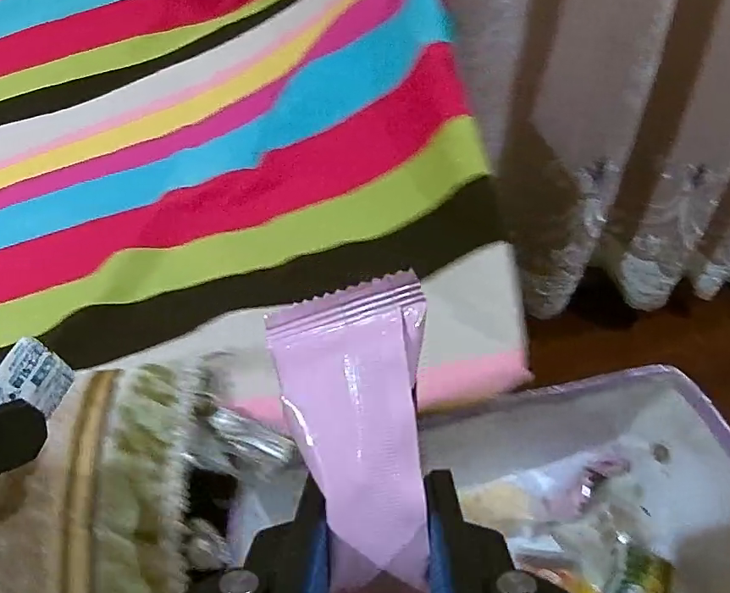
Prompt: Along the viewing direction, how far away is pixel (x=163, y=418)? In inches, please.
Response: Around 8.1 in

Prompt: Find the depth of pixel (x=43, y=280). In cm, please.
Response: Around 31.4 cm

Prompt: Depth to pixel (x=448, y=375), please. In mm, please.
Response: Around 268 mm

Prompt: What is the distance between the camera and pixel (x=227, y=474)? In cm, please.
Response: Around 22.9 cm

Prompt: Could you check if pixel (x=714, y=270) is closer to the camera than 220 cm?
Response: Yes

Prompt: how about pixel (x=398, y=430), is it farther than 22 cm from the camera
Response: No

